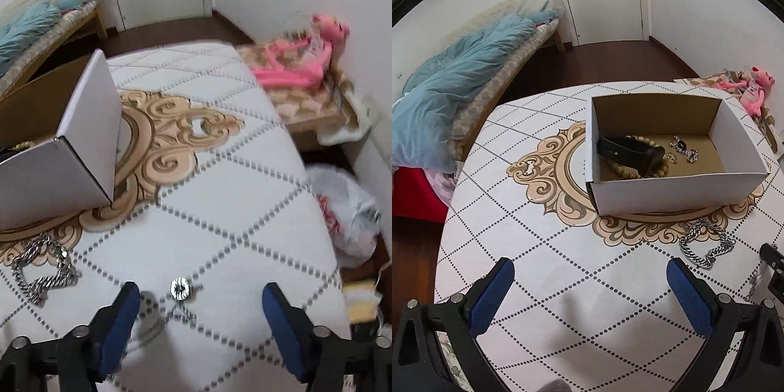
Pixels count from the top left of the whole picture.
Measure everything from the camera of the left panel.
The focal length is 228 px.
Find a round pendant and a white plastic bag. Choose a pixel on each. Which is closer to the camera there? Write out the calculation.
Round pendant: pixel (179, 290), depth ≈ 12.6 cm
White plastic bag: pixel (348, 212), depth ≈ 41.7 cm
Comparison: 12.6 < 41.7
Closer: round pendant
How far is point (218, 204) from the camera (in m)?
0.147
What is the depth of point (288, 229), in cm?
13.6
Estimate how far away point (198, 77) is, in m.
0.213
